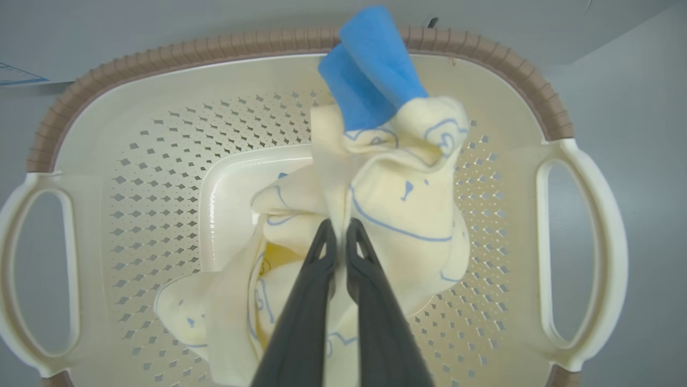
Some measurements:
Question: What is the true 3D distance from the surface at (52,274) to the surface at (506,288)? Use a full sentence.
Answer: The 3D distance between the surface at (52,274) and the surface at (506,288) comes to 44 centimetres.

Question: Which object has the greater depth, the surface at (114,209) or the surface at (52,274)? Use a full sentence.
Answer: Comparing how far the surface at (114,209) and the surface at (52,274) are from the camera, the farther is the surface at (52,274).

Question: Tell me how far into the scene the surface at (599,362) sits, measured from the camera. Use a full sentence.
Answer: The z-distance from the camera to the surface at (599,362) is 31 centimetres.

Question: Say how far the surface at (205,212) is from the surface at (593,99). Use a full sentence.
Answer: A straight line from the surface at (205,212) to the surface at (593,99) would be 46 centimetres long.

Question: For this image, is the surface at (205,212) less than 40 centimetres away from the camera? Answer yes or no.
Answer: Yes.

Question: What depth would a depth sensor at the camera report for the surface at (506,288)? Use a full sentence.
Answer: The surface at (506,288) is at a depth of 16 centimetres.

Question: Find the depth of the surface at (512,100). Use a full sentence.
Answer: Measured from the camera, the surface at (512,100) is 13 centimetres away.

